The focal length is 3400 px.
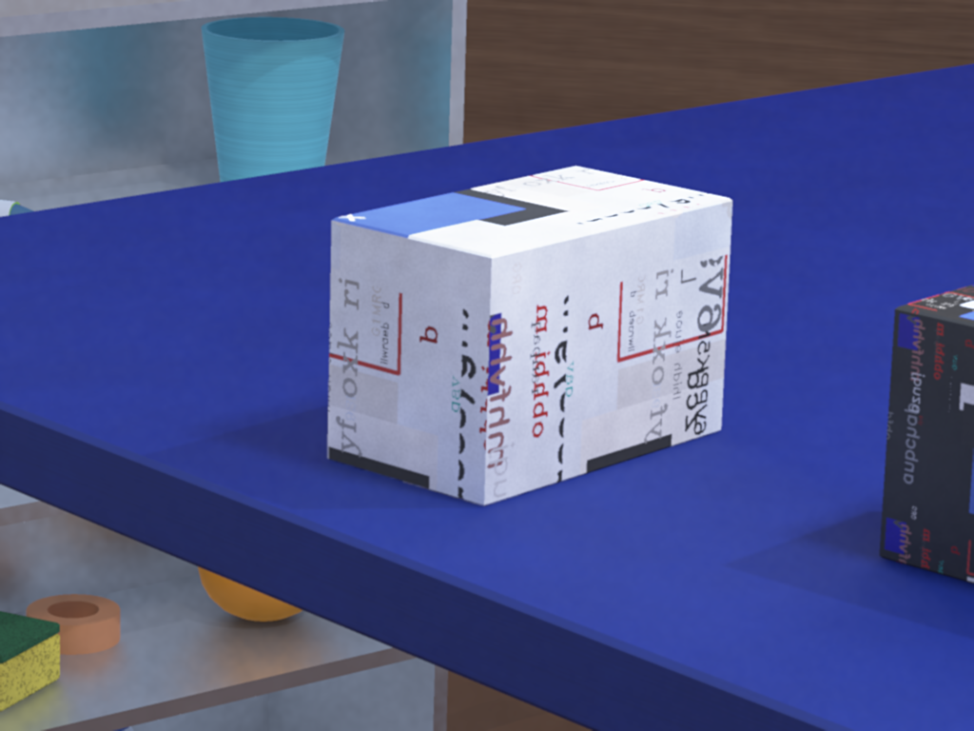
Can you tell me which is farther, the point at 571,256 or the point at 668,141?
the point at 668,141

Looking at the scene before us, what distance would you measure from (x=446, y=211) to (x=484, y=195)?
28mm

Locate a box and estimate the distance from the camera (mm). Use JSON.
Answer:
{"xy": [526, 331], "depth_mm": 1050}

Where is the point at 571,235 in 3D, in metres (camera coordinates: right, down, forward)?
(0.026, -0.040, 1.058)

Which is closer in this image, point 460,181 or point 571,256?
point 571,256

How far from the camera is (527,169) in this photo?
1531 millimetres

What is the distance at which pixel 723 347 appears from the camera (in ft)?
3.706

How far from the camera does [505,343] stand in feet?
3.422

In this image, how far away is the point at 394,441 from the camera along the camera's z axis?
107.2 centimetres

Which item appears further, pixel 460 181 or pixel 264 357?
pixel 460 181

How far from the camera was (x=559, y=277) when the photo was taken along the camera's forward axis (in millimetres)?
1057

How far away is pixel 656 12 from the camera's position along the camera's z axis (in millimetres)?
3504

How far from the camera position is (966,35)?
3.470m

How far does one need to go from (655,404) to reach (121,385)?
0.192 meters

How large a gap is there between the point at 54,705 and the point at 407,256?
3.278ft

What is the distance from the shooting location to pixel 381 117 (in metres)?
2.095

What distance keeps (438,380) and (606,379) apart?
61mm

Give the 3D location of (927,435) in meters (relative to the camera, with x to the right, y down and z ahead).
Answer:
(0.129, 0.020, 0.994)
